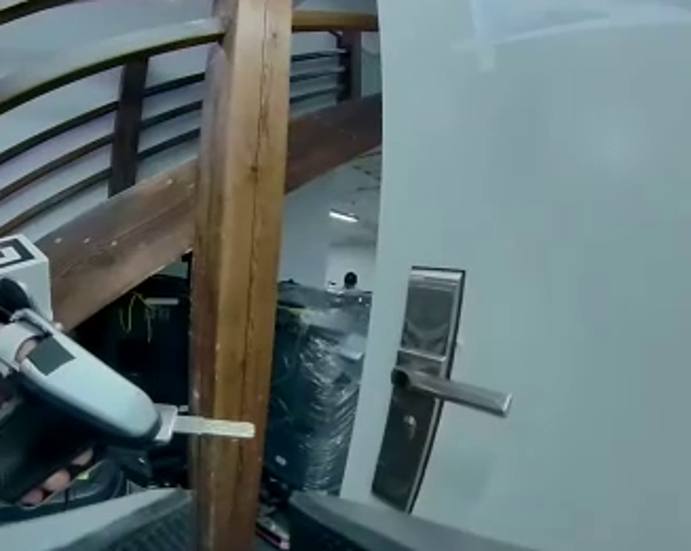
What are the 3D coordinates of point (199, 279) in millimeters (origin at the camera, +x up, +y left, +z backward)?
(-2, 316, -655)

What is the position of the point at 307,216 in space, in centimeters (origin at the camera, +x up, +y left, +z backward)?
(55.4, 33.9, -301.3)

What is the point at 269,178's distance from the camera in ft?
2.225

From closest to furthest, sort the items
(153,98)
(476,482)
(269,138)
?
(476,482)
(269,138)
(153,98)

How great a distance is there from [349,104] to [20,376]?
3.953 feet

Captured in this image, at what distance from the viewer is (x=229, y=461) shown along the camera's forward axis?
2.032 ft

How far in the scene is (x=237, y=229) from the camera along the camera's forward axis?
62.1 centimetres

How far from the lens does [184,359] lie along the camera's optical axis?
41.55 inches

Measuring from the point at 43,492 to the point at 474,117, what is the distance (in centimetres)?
52.4

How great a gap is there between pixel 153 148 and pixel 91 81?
55.4 cm

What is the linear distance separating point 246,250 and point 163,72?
1854 mm

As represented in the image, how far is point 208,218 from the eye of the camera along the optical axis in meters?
0.639

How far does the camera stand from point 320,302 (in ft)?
3.698

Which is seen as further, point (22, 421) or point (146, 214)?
point (146, 214)

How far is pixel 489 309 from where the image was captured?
0.362m

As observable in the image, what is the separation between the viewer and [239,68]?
0.616 meters

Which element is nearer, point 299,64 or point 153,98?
point 153,98
